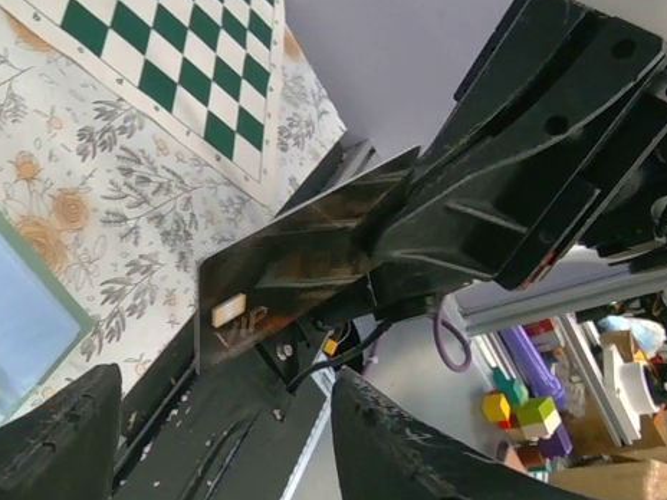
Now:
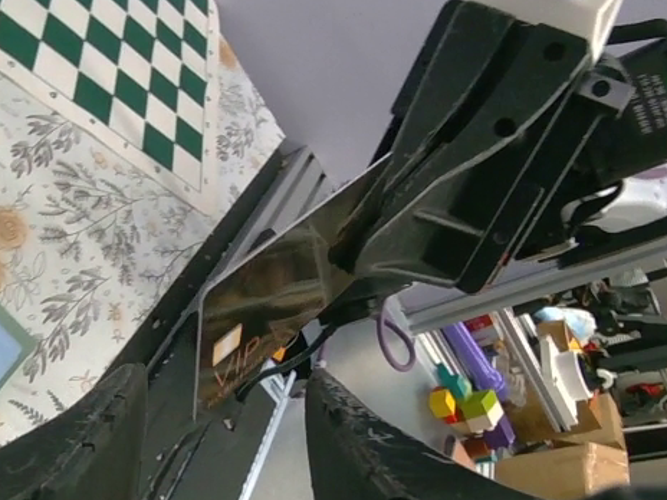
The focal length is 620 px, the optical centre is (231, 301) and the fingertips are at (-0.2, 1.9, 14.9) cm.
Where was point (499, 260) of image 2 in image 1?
[543, 259]
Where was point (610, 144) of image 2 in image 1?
out of view
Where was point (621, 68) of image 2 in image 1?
out of view
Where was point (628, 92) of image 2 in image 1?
out of view
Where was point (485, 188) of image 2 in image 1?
[533, 185]
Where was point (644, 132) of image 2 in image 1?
out of view
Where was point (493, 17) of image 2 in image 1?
[566, 8]
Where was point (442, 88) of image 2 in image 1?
[497, 79]
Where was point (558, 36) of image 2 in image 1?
[631, 32]
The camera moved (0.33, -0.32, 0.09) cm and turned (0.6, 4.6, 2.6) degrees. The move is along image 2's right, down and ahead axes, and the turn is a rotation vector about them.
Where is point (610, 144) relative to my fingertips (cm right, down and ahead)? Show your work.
In image 1: out of view, so can't triangulate
Depth ≈ 28.4 cm
Right of the camera ≈ 17.6 cm
Down from the camera ≈ -7.3 cm
Offset = (right, down, depth) - fingertips = (17.6, -7.3, 28.4) - (-0.2, 1.9, 14.9) = (17.8, -9.2, 13.5) cm
Would the fingertips close on that exact spot? no
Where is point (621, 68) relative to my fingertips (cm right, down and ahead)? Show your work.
In image 1: out of view, so can't triangulate
Depth ≈ 27.5 cm
Right of the camera ≈ 17.6 cm
Down from the camera ≈ -10.5 cm
Offset = (right, down, depth) - fingertips = (17.6, -10.5, 27.5) - (-0.2, 1.9, 14.9) = (17.8, -12.4, 12.6) cm
Would the fingertips close on that exact spot? no
